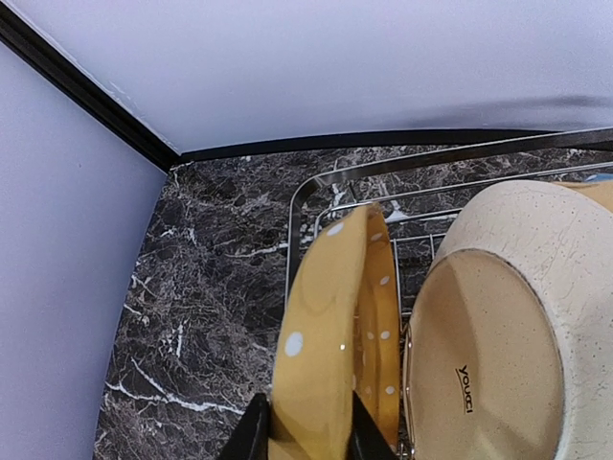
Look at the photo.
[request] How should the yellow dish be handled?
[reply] Grip it gently but firmly by the rim and keep it from knocking against the dish beside it.
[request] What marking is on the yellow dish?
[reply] It has pale, whitish dots scattered over its surface.
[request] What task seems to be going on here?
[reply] Handling dishes in a dish rack
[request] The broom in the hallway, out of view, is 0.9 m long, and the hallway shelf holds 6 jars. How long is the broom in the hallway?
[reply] 0.9 m
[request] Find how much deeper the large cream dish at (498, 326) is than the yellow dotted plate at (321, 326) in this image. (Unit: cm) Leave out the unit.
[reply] 3.2
